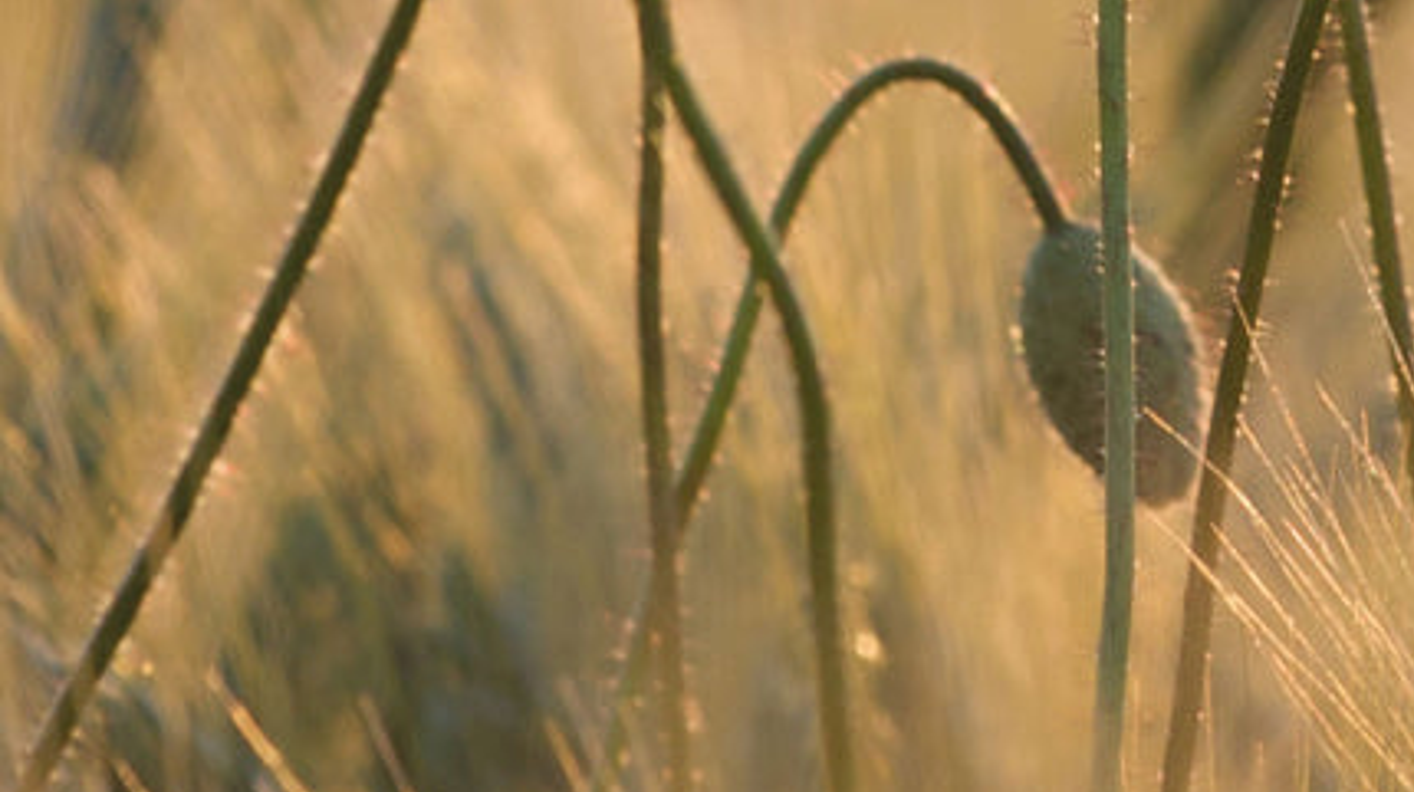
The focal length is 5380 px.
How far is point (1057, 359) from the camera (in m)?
0.39
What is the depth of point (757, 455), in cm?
48.9
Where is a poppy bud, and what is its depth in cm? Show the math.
Location: (1080, 359)
Opposite edges: (1044, 234), (1188, 491)
Size in pixels = sqrt((1188 - 1044)**2 + (491 - 234)**2) = 295 px
True size ~ 2.2 cm
Distance from the camera = focal length * true size / size in pixels = 5380 * 2.2 / 295 = 40.1 cm
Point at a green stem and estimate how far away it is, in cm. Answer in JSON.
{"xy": [1113, 195], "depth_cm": 34.4}
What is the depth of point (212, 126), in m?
0.57
